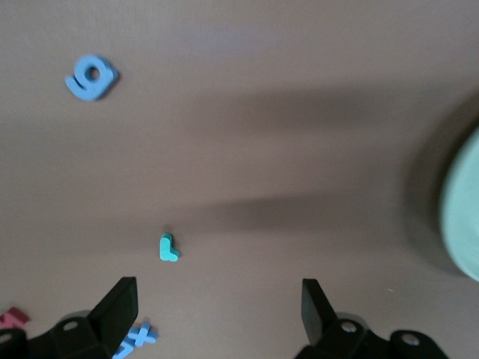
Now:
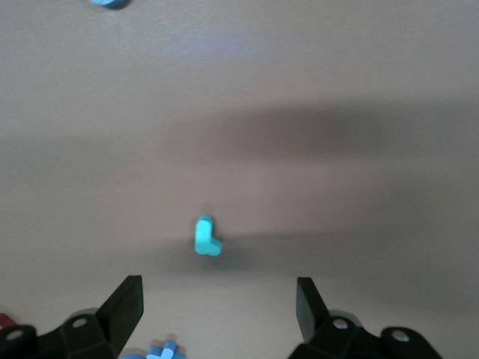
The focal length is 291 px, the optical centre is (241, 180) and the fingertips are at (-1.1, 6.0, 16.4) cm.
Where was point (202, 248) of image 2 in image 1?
[164, 256]
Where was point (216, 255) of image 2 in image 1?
[175, 261]
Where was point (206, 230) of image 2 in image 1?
[167, 244]
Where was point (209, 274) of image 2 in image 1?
[171, 273]
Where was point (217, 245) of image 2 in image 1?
[176, 254]
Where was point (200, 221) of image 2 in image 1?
[163, 237]
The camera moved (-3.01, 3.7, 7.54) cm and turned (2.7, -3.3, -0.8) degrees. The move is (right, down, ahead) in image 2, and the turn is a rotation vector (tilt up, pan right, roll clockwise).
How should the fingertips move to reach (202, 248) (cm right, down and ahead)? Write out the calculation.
Same point in image 1: (164, 256)
Lens distortion: small
Without the rotation = (164, 256) rotated by (-2.7, 3.3, 0.8) degrees = (180, 269)
Disparity in x = 180 - 202 = -22 px
Pixels from centre = 180 - 241 = -61 px
Depth = (focal length * move right - pixels from centre * move ahead) / disparity = (291 * (-3.01) - (-61) * 7.54) / (-22) = (-875.91 - (-459.94)) / (-22) = -415.97 / (-22) = 18.9 cm
Right of the camera = (x - centre x) * depth / focal length = (202 - 241) * 18.9 / 291 = -2.5 cm
Down from the camera = (y - centre y) * depth / focal length = (248 - 180) * 18.9 / 291 = 4.4 cm
From the fingertips = (right, down, depth) - fingertips = (-2.5, 4.4, 18.9) - (-1.1, 6.0, 16.4) = (-1.4, -1.6, 2.5) cm
Between the fingers? no
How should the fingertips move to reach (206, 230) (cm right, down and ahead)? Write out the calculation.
Same point in image 1: (167, 244)
Lens distortion: small
Without the rotation = (167, 244) rotated by (-2.7, 3.3, 0.8) degrees = (183, 257)
Disparity in y = 257 - 230 = 27 px
Pixels from centre = 257 - 180 = 77 px
Depth = (focal length * move down - pixels from centre * move ahead) / disparity = (291 * 3.7 - 77 * 7.54) / 27 = (1076.7 - 580.58) / 27 = 496.12 / 27 = 18.4 cm
Right of the camera = (x - centre x) * depth / focal length = (206 - 241) * 18.4 / 291 = -2.2 cm
Down from the camera = (y - centre y) * depth / focal length = (230 - 180) * 18.4 / 291 = 3.2 cm
From the fingertips = (right, down, depth) - fingertips = (-2.2, 3.2, 18.4) - (-1.1, 6.0, 16.4) = (-1.1, -2.8, 2.0) cm
Between the fingers? no
